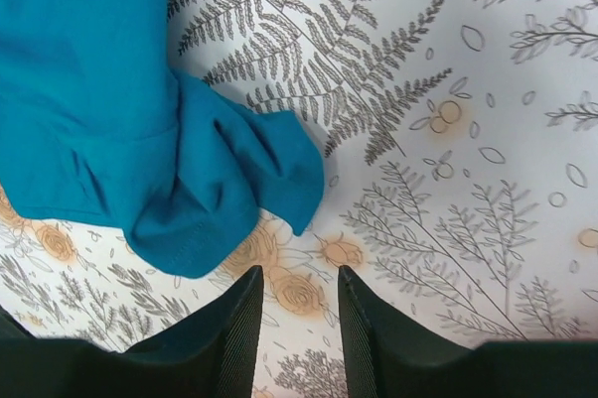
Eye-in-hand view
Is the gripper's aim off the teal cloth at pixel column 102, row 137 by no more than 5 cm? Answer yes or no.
no
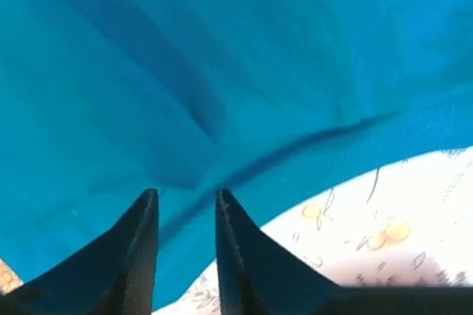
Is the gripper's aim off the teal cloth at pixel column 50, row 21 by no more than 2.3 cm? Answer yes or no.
no
